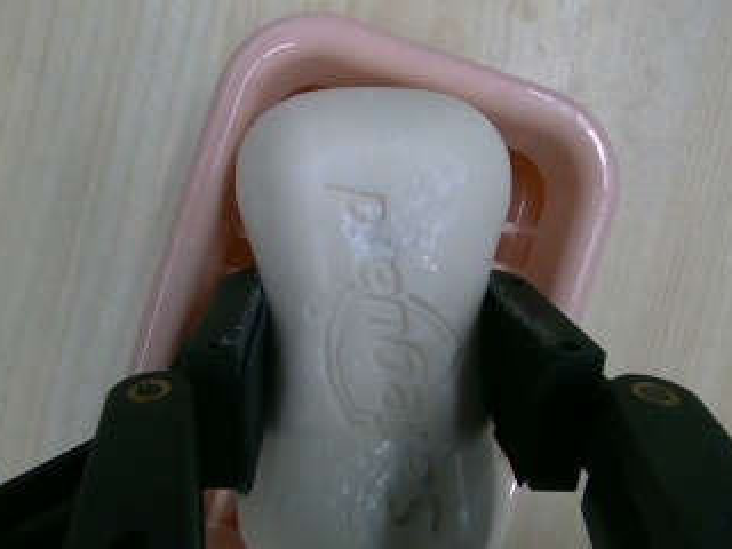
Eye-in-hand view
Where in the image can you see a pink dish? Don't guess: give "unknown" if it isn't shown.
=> <186, 229>
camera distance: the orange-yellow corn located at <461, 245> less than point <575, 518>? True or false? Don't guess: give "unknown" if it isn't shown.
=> unknown
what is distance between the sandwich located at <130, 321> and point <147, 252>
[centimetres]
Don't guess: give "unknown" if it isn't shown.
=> unknown
